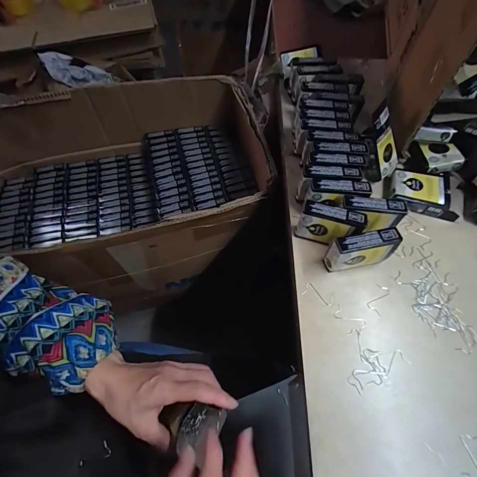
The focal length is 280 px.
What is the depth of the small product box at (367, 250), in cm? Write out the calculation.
Opposite edges: (324, 257), (401, 242)
True size ≈ 9.3 cm
Apparent size = √((401 - 324)² + (257 - 242)²) = 78 px
Distance from the camera = focal length · true size / apparent size = 280 · 9.3 / 78 = 33.4 cm
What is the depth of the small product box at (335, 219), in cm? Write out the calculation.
Opposite edges: (300, 215), (363, 231)
True size ≈ 8.0 cm
Apparent size = √((363 - 300)² + (231 - 215)²) = 65 px
Distance from the camera = focal length · true size / apparent size = 280 · 8.0 / 65 = 34.5 cm
